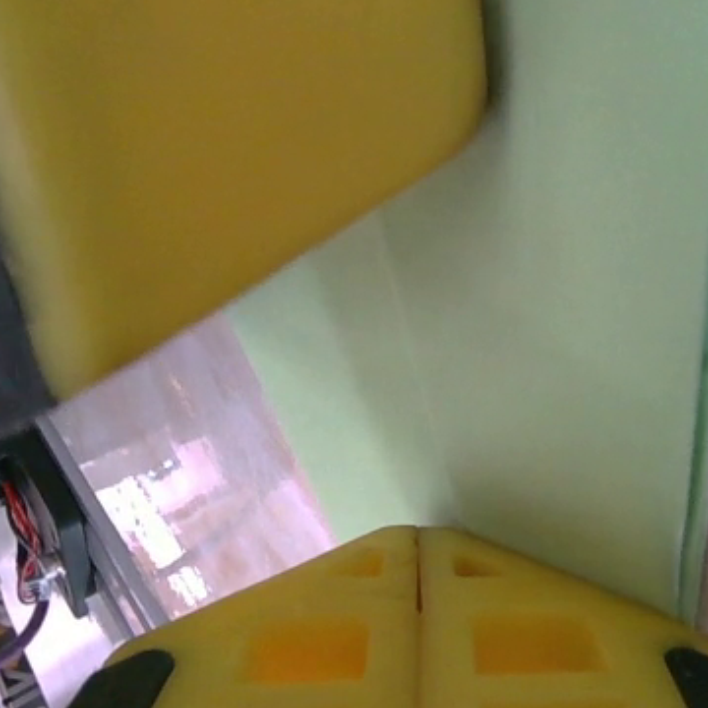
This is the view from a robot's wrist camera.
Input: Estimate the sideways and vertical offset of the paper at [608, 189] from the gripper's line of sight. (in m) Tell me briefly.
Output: Jog 0.015 m right and 0.052 m up.
